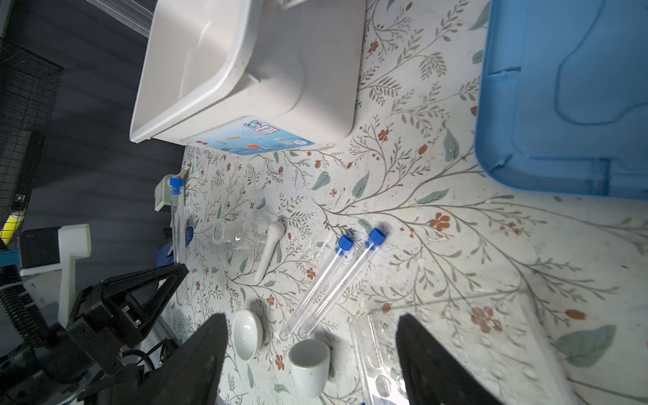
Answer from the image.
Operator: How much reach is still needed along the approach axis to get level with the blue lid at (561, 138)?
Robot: About 9.6cm.
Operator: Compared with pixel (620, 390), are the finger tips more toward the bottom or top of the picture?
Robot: Top.
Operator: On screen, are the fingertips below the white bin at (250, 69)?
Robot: Yes.
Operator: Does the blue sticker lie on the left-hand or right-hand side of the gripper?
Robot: Left.
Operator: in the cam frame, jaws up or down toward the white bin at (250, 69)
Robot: Up.
